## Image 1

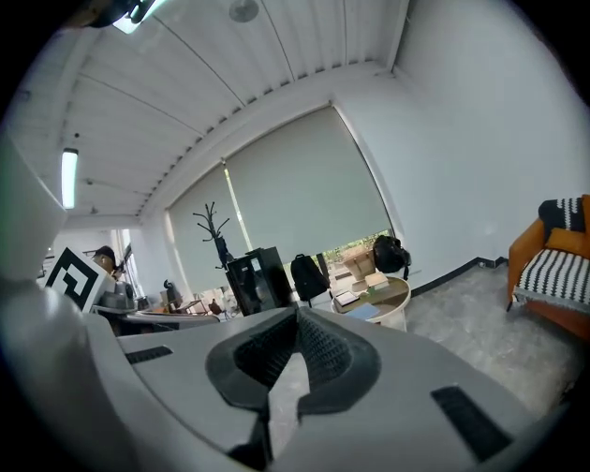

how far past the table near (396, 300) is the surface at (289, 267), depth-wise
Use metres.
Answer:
Approx. 1.07 meters
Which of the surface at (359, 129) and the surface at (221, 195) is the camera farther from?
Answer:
The surface at (221, 195)
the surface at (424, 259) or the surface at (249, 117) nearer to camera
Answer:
The surface at (424, 259)
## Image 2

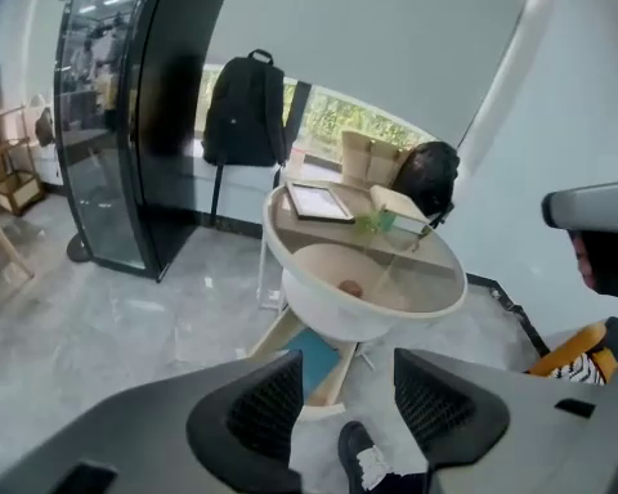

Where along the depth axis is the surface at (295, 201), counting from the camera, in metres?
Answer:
Approx. 0.52 meters
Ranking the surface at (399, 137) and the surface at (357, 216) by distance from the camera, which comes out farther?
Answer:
The surface at (399, 137)
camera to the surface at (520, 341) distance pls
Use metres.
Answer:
Approx. 0.84 meters
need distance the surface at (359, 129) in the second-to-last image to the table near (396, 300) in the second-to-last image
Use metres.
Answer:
Approx. 1.76 meters
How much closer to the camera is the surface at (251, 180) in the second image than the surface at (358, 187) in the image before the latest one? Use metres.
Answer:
0.65 meters
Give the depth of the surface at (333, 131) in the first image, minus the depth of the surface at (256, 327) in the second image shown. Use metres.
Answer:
0.89 meters
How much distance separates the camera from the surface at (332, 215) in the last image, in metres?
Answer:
Approx. 0.51 meters
